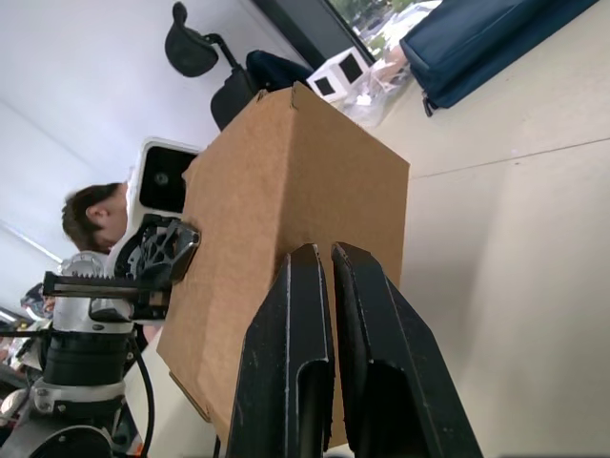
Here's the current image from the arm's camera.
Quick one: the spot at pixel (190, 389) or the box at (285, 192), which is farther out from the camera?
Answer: The spot at pixel (190, 389)
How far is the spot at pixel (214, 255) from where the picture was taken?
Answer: 13.6 centimeters
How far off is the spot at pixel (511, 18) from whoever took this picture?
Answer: 35.9 centimeters
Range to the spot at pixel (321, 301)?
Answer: 6.8 centimeters
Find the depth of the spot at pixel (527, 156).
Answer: 27.3 centimeters
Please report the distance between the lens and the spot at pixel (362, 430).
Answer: 6.3 centimeters
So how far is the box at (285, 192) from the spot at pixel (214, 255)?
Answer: 4.5 centimeters
